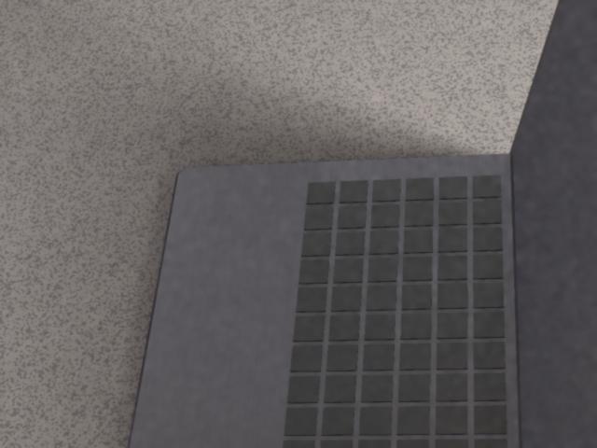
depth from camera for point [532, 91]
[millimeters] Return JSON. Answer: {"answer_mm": 716}
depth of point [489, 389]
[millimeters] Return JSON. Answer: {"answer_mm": 664}
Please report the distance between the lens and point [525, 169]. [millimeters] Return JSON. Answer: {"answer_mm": 706}
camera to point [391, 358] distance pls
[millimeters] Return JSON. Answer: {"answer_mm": 684}
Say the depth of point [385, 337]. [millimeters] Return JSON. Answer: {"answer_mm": 693}
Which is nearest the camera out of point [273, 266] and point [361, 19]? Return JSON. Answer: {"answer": "point [273, 266]"}
